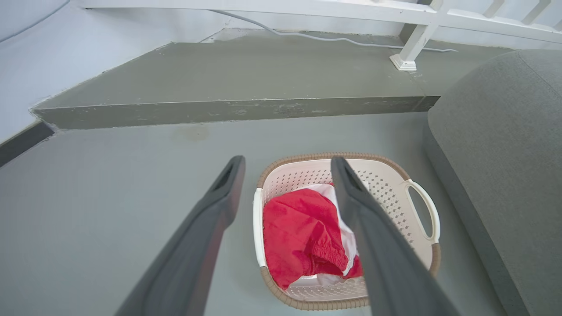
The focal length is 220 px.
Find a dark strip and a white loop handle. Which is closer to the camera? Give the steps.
Dark strip: pixel (41, 131), depth ≈ 48.4 cm
White loop handle: pixel (436, 224), depth ≈ 34.3 cm
Depths: 34.3 < 48.4
Closer: white loop handle
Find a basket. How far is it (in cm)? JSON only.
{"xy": [295, 171], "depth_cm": 42.6}
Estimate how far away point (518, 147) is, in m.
0.353
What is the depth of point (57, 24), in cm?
40.2
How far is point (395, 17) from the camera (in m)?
0.570
